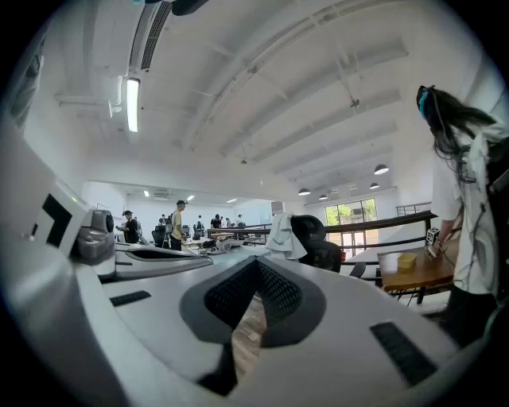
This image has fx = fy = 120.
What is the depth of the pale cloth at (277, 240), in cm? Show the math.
Physical size ≈ 17.2 cm
Edges: (266, 245), (293, 234)
Apparent size = √((293 - 266)² + (245 - 234)²) = 29 px
Depth = focal length · physical size / apparent size = 120 · 17.2 / 29 = 71.2 cm
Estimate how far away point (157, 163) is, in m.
3.256
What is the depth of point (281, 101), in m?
2.480
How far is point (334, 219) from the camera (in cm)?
655.1
